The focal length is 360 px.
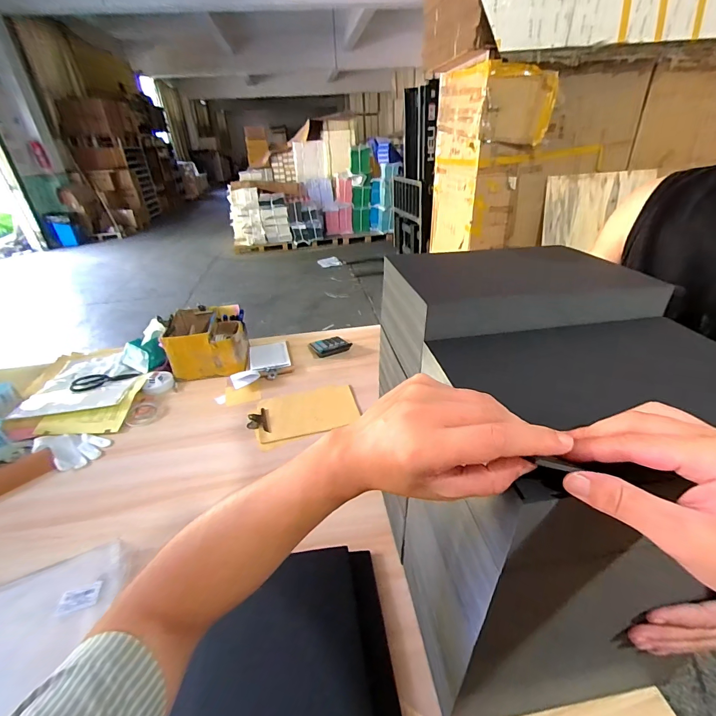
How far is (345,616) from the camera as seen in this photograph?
52.3 cm

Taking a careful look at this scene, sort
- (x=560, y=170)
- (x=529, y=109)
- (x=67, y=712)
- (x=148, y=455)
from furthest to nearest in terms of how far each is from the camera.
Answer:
(x=560, y=170), (x=529, y=109), (x=148, y=455), (x=67, y=712)

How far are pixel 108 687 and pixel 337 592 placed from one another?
357 millimetres

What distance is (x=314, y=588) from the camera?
0.54 m

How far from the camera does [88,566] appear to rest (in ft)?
2.05

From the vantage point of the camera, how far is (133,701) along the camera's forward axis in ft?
0.80

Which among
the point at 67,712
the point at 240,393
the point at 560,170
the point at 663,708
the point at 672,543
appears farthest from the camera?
the point at 560,170

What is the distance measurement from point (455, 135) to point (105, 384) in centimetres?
244.1

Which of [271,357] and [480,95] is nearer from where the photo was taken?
[271,357]

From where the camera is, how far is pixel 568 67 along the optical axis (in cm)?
193.6

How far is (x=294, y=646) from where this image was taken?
49.7 centimetres

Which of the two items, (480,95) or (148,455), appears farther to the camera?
(480,95)

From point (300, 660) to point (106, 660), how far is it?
0.32 meters

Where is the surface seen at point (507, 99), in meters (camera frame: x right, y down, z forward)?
(0.835, -1.437, 2.027)

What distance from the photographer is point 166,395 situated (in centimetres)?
101.7

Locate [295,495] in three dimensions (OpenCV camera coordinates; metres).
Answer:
(-0.046, 0.102, 0.270)

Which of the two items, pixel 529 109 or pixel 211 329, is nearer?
pixel 211 329

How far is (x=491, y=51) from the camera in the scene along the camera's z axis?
1.93 metres

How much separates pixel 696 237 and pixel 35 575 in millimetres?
1210

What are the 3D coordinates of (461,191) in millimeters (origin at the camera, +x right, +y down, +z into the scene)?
(684, -1096, 2400)

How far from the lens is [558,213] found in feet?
7.58

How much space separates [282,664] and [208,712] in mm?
95

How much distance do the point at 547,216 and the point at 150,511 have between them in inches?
101.68
